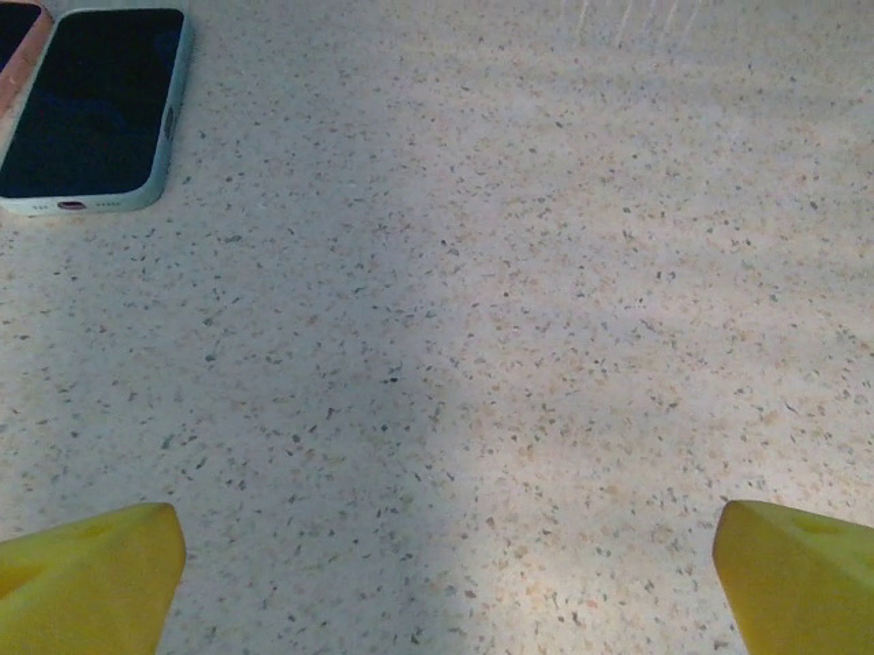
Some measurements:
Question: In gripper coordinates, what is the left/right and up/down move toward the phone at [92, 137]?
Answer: left: 17.4 cm; up: 4.3 cm

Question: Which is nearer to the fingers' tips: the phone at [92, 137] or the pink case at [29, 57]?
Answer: phone

